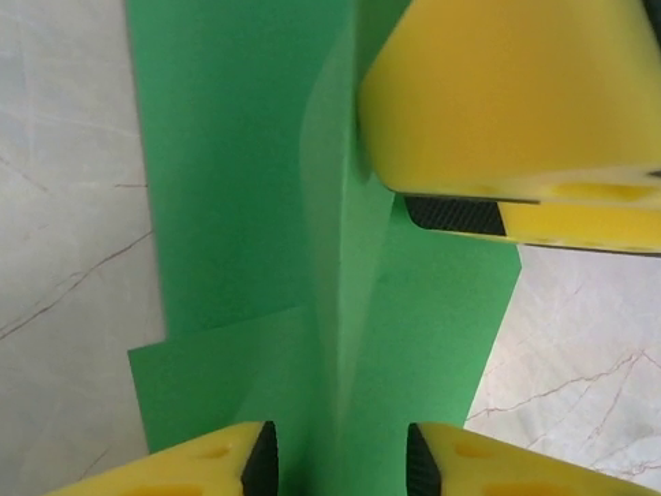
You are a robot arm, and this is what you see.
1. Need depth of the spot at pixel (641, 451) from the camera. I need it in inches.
6.8 inches.
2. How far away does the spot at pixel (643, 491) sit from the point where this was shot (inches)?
Depth: 2.6 inches.
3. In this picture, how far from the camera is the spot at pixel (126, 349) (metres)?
Maybe 0.100 metres.
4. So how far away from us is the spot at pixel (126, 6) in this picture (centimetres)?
It's roughly 11.2 centimetres from the lens.
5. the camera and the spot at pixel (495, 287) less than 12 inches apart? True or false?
true
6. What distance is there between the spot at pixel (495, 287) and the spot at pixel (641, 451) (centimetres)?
Roughly 8.2 centimetres in a straight line.
